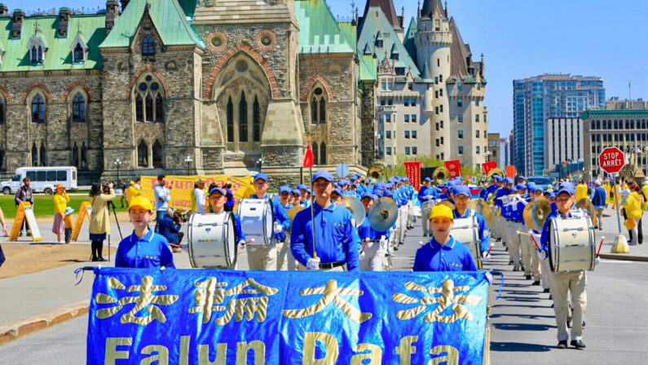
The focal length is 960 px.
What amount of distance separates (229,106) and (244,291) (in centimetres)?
5936

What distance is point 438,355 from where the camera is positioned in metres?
7.38

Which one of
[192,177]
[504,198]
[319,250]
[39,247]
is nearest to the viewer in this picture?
[319,250]

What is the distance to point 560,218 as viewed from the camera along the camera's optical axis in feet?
33.3

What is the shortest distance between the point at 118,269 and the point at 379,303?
2257 millimetres

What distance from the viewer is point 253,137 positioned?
2635 inches

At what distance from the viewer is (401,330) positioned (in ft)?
24.7

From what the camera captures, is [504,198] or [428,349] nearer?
[428,349]

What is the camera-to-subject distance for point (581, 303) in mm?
10367

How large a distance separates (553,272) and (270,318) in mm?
4054

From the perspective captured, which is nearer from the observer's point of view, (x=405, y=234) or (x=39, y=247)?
(x=39, y=247)

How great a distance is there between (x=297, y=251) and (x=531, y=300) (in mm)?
6057

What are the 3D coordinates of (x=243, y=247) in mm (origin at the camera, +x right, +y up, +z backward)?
(-1038, -829, -12312)

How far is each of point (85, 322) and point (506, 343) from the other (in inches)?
214

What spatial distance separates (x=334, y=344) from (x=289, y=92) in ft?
190

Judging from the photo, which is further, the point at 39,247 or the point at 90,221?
the point at 39,247

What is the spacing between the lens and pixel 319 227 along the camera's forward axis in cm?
955

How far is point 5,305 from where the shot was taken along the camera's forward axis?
13352mm

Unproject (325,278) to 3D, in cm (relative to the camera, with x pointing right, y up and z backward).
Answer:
(1, -79, -784)

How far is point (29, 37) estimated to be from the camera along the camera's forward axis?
7269 centimetres

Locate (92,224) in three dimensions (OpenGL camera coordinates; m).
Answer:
(-4.96, -0.91, -20.50)

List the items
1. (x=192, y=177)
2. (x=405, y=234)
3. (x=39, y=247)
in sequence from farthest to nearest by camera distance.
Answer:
(x=192, y=177) → (x=405, y=234) → (x=39, y=247)

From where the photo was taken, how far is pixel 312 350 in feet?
24.7
